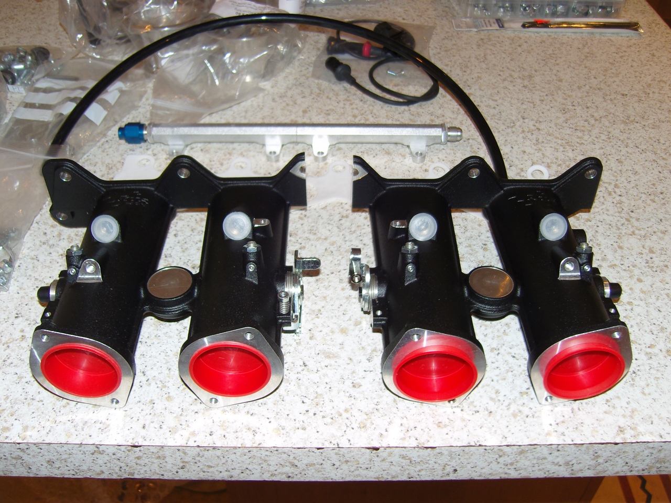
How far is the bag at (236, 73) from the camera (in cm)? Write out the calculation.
Endpoints: (151, 105), (303, 37)
Actual span ≈ 17.6 cm
Span in the image = √((303 - 151)² + (105 - 37)²) = 167 px
Focal length ≈ 660 px
Distance from the camera = focal length × actual span / span in the image = 660 × 17.6 / 167 = 69.6 cm
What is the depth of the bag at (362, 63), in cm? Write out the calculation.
Endpoints: (313, 64), (431, 78)
Actual span ≈ 13.5 cm
Span in the image = √((431 - 313)² + (78 - 64)²) = 119 px
Distance from the camera = focal length × actual span / span in the image = 660 × 13.5 / 119 = 74.9 cm
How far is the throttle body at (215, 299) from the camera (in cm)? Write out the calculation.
Endpoints: (37, 292), (303, 292)
Actual span ≈ 18.4 cm
Span in the image = 303 - 37 = 266 px
Distance from the camera = focal length × actual span / span in the image = 660 × 18.4 / 266 = 45.7 cm
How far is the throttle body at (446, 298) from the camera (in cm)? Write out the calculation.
Endpoints: (350, 282), (617, 284)
Actual span ≈ 18.4 cm
Span in the image = √((617 - 350)² + (284 - 282)²) = 267 px
Distance from the camera = focal length × actual span / span in the image = 660 × 18.4 / 267 = 45.5 cm
